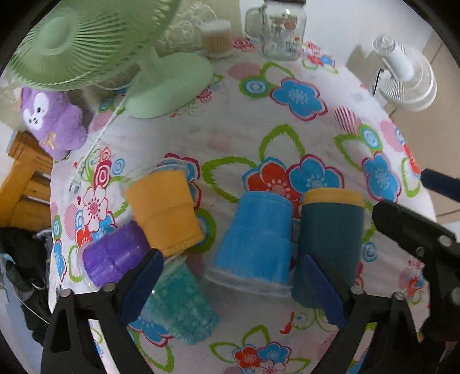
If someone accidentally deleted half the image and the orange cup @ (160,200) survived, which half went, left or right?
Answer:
right
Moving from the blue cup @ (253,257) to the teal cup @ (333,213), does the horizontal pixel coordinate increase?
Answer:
yes
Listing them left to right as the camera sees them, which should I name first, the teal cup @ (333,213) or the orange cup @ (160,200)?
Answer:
the orange cup
